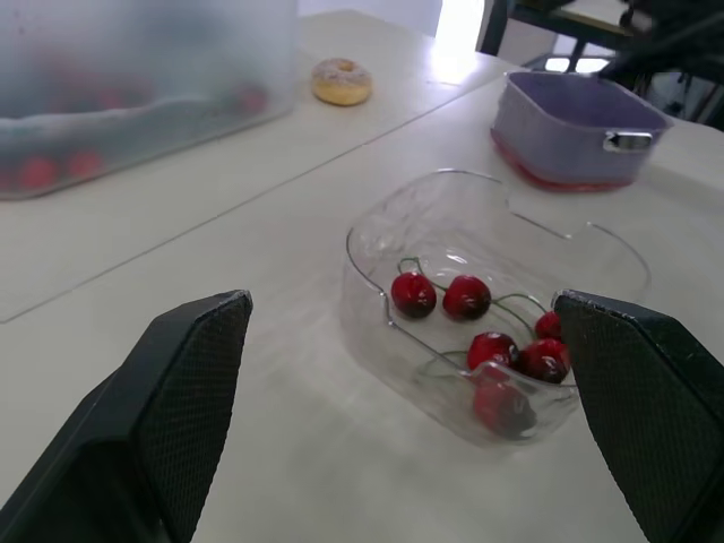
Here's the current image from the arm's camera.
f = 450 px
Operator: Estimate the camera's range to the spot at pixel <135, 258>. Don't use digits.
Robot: twelve inches
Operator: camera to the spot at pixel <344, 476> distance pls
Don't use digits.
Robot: eight inches
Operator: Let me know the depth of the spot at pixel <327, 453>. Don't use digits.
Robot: nine inches
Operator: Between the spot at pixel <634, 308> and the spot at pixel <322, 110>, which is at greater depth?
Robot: the spot at pixel <322, 110>
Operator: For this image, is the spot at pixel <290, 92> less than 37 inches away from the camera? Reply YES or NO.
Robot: YES
